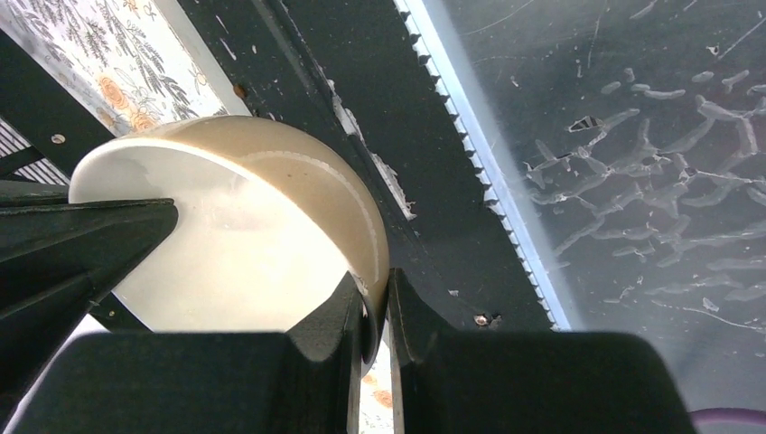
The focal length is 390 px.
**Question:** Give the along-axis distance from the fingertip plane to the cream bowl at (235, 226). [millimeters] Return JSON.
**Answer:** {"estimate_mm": 28}

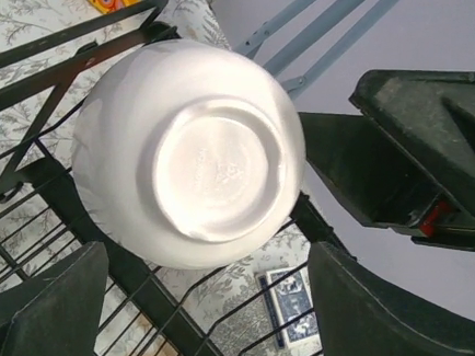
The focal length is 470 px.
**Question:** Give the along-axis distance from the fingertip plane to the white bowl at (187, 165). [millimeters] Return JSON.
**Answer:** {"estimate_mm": 44}

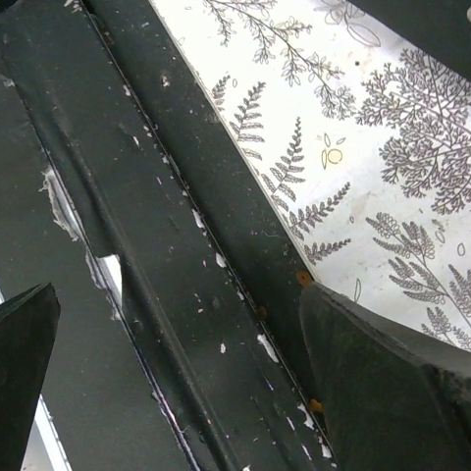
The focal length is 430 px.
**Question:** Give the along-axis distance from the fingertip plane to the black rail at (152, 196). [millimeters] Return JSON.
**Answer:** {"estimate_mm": 85}

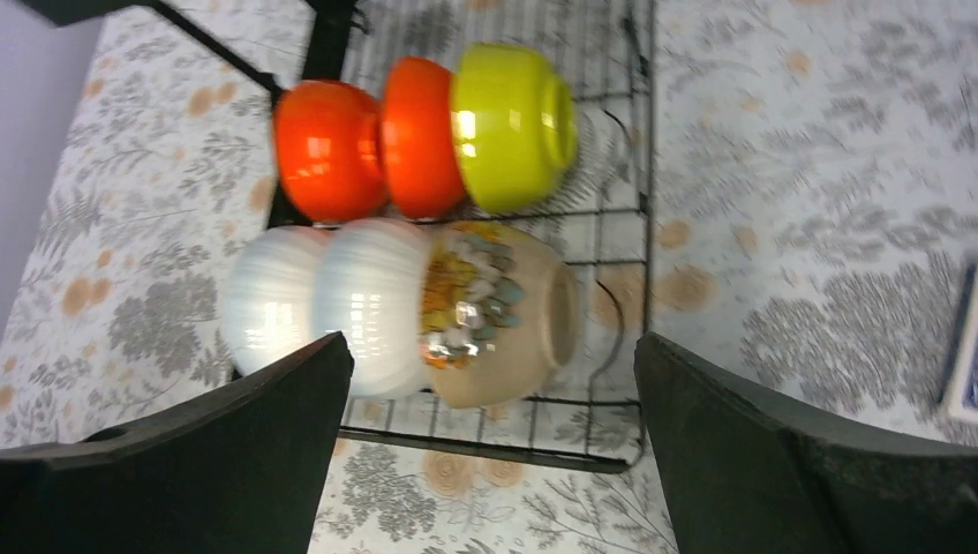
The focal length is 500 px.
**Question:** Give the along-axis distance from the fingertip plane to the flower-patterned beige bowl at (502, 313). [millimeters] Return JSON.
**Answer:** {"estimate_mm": 67}

